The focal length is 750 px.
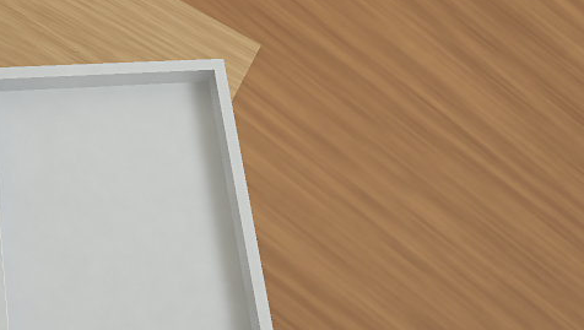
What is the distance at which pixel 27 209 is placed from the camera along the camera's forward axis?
24.1 centimetres

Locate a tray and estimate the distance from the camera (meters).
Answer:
(118,238), 0.247 meters

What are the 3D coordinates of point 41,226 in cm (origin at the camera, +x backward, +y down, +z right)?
(-24.0, 2.0, -8.2)

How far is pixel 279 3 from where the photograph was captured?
30.4cm

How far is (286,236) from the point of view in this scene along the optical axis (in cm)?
27.1

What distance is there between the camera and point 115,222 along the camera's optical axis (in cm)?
24.9

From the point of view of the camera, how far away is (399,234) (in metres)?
0.286

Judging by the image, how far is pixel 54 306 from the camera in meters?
0.233

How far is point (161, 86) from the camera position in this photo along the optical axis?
0.889 feet

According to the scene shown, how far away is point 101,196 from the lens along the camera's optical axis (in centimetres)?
25.0
